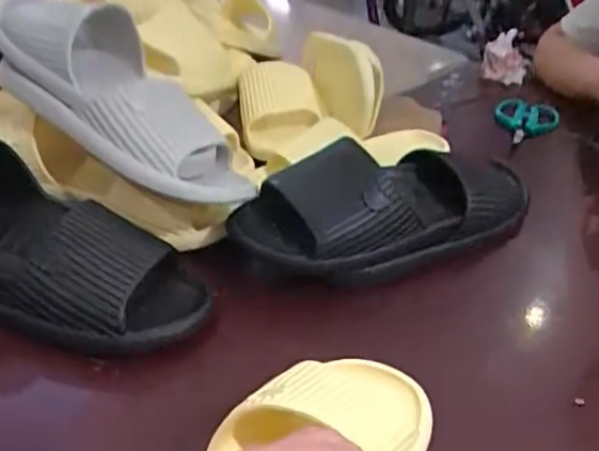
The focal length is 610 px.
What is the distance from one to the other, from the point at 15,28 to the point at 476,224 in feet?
1.563

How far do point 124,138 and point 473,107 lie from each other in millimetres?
544

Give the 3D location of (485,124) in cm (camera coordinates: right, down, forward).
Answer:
(26.6, -14.4, 88.9)

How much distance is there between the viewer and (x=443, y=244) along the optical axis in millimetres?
571

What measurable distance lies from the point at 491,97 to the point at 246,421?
69.7 cm

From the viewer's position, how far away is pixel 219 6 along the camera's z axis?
3.170 feet

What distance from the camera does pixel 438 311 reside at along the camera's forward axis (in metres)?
0.601

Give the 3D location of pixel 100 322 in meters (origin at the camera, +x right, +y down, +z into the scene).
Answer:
(-0.153, 0.075, 0.461)

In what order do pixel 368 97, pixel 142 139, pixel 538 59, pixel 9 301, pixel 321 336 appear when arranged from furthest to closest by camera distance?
pixel 538 59, pixel 368 97, pixel 321 336, pixel 142 139, pixel 9 301

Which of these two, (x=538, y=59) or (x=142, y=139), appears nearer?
(x=142, y=139)

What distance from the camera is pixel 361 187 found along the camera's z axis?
52.8 cm

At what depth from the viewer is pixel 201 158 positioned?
21.40 inches

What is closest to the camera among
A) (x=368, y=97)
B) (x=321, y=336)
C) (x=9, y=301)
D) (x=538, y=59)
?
(x=9, y=301)

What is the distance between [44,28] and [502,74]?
75.8cm

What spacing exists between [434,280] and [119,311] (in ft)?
0.968

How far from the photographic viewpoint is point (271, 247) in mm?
536

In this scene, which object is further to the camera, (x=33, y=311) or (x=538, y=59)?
(x=538, y=59)

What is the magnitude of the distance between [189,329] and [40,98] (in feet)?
0.835

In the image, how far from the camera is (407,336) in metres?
0.606

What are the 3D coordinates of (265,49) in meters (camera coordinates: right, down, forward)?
(-0.059, -0.300, 1.049)

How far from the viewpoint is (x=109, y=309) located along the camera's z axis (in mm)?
464

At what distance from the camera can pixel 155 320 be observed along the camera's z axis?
18.20 inches
